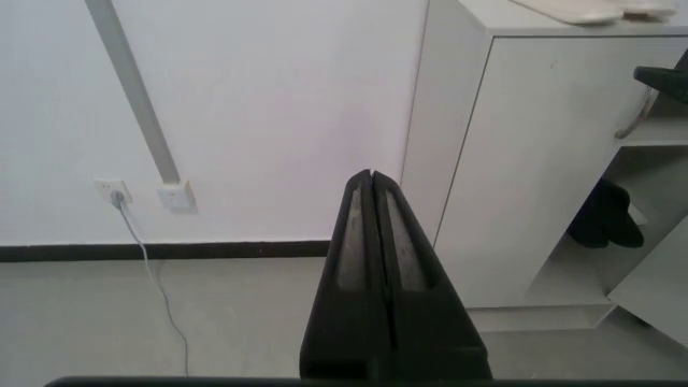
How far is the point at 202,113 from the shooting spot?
0.79m

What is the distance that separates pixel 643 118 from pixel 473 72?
279mm

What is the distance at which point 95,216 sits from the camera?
97.2cm

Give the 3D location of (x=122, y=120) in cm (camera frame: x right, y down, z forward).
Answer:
(-49.4, -17.4, 78.8)

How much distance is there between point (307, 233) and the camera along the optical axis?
1.07 m

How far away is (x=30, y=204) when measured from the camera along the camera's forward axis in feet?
3.06

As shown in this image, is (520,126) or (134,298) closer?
(520,126)

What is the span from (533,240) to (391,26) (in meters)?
0.52

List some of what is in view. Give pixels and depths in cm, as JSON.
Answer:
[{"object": "black slippers", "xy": [605, 215], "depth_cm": 78.7}]

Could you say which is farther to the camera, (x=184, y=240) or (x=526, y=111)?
(x=184, y=240)

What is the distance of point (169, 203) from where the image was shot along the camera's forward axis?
92.3cm

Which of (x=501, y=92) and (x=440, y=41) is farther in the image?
(x=440, y=41)

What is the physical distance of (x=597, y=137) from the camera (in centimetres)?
54.6

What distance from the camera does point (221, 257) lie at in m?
1.10

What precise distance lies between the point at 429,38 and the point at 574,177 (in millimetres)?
360

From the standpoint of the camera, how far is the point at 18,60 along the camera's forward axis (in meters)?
0.69

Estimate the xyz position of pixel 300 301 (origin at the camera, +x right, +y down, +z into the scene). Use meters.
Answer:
(-0.118, 0.305, 1.029)

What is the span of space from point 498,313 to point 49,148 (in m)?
1.26
